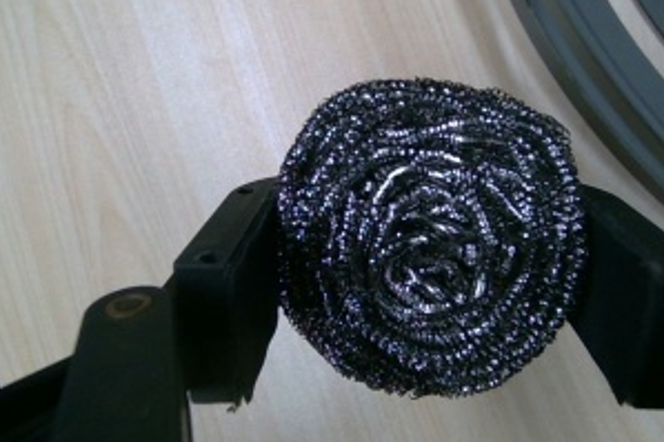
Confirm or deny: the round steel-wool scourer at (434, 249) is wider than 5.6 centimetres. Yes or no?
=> No
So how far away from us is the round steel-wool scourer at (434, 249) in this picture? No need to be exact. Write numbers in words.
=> Seven centimetres
